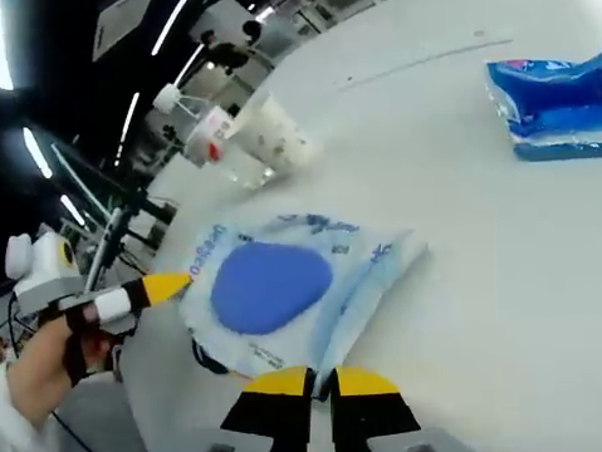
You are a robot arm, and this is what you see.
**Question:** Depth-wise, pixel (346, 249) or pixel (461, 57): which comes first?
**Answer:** Pixel (346, 249).

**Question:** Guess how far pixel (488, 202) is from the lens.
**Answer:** 12.4 centimeters.

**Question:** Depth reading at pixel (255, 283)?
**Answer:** 17.5 centimeters.

